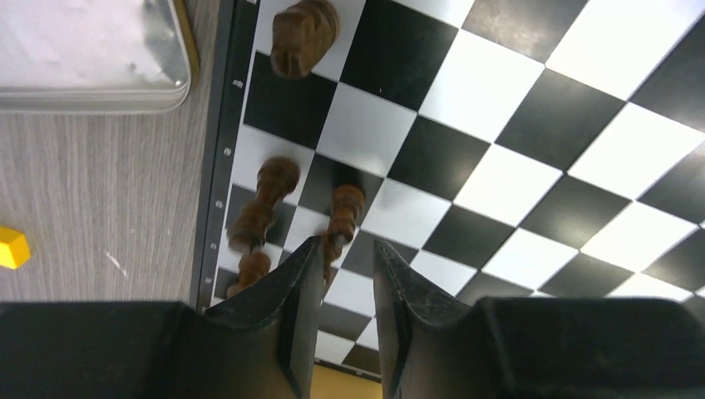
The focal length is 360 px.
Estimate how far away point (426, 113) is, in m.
0.135
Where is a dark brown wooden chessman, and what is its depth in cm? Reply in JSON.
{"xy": [348, 195], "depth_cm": 15.7}
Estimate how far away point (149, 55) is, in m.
0.150
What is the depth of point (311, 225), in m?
0.176
